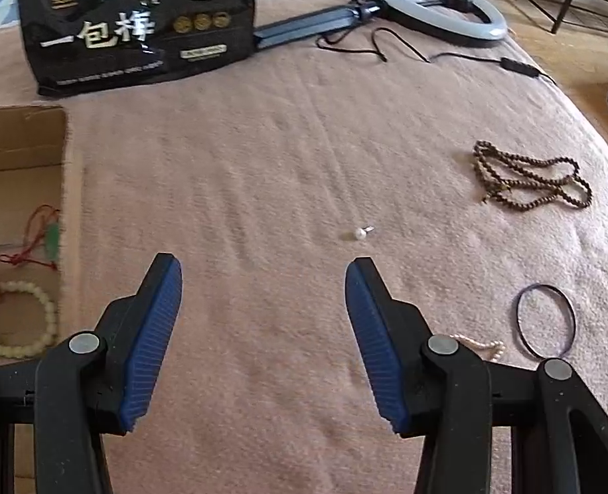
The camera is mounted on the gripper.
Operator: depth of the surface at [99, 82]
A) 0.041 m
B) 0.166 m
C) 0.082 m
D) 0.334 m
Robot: D)
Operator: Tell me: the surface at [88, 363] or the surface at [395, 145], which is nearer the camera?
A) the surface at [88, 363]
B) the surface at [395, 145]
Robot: A)
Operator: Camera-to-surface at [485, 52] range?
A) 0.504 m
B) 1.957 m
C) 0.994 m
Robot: A)
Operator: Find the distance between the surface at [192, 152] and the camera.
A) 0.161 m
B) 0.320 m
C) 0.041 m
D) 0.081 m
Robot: B)
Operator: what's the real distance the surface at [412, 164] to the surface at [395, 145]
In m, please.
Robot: 0.027 m
